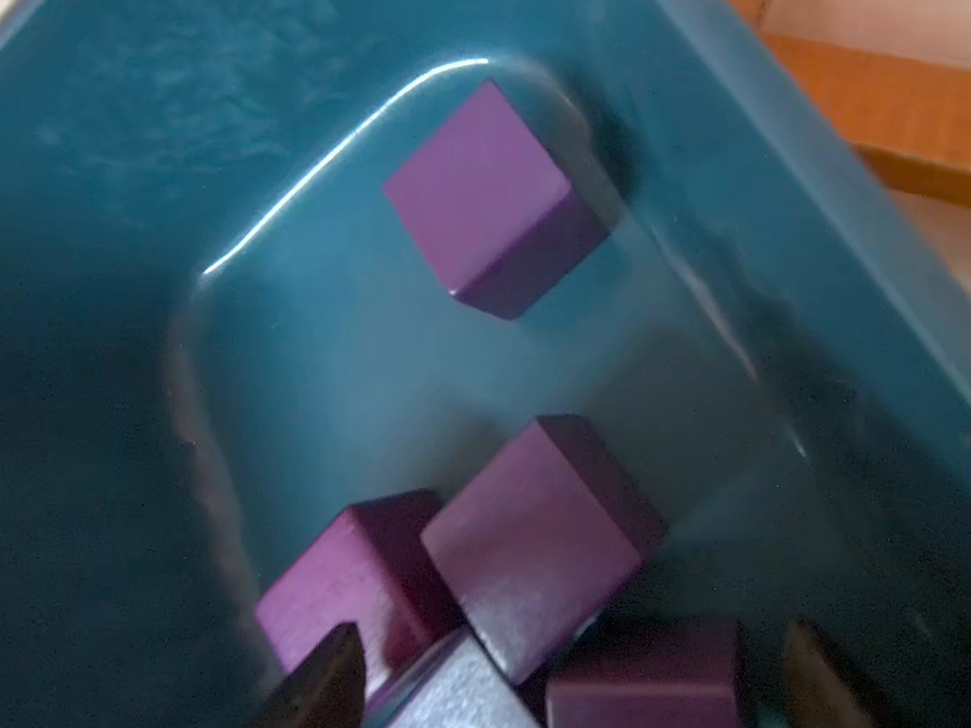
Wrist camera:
> which way from the gripper is the teal storage bin at (12, 369) in the image, left or right?
left
> Would a 1 inch advance along the gripper axis move the fingertips beyond the level of the teal storage bin at (12, 369)?
no
